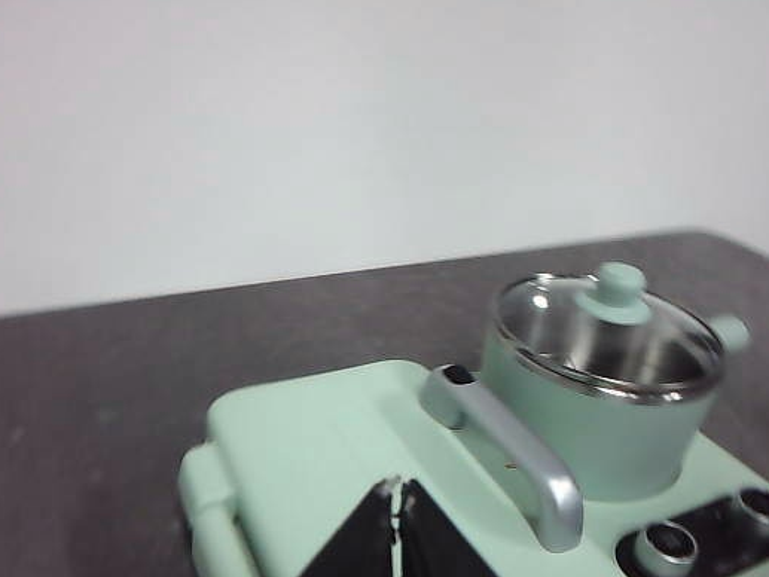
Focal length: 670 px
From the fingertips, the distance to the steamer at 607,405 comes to 30.5 centimetres.
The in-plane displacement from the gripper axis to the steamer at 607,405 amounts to 12.4 centimetres to the right and 10.5 centimetres down.
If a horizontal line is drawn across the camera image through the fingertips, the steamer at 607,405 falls above it.
